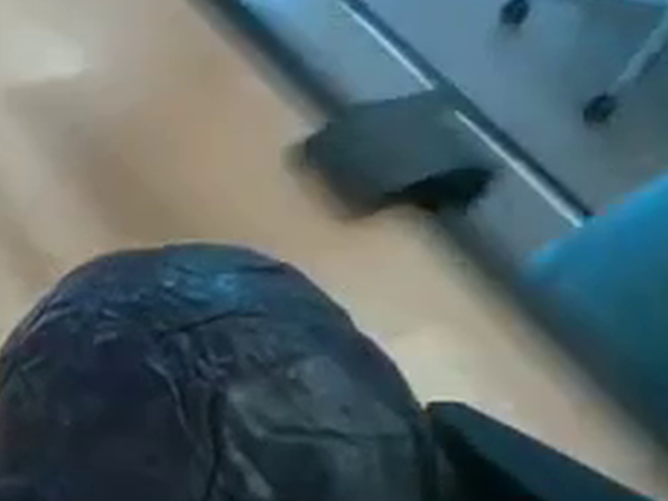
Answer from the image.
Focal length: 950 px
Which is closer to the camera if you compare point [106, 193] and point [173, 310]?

Between point [106, 193] and point [173, 310], the one closer to the camera is point [173, 310].

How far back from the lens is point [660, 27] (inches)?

In this image, the depth of point [660, 27] is roughly 94.2 inches.

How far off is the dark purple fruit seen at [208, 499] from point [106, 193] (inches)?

Taking depth into account, point [106, 193] and the dark purple fruit seen at [208, 499] are 5.7 inches apart.

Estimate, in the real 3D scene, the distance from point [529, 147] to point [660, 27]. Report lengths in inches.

Between point [529, 147] and point [660, 27], the distance is 25.8 inches.

